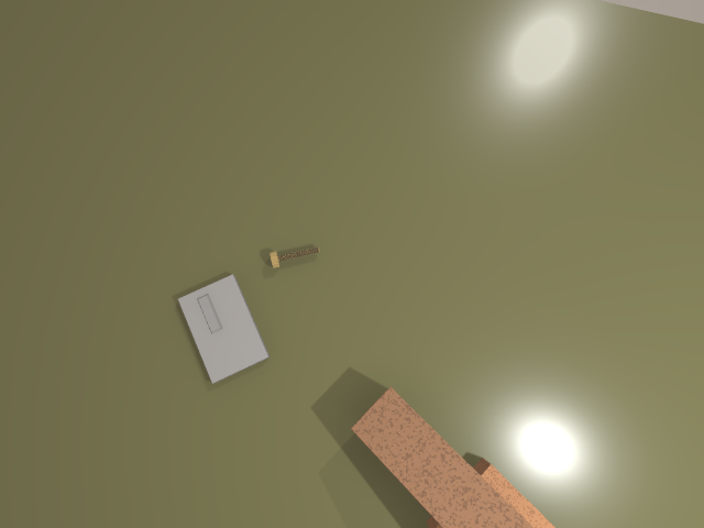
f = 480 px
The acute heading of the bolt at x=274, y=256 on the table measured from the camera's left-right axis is 14 deg.
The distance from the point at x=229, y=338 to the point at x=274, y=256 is 8.0 centimeters.
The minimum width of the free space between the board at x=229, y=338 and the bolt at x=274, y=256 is 3.5 centimeters.
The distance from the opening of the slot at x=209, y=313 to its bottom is 0.3 centimeters.
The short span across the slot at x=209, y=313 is 1.1 centimeters.
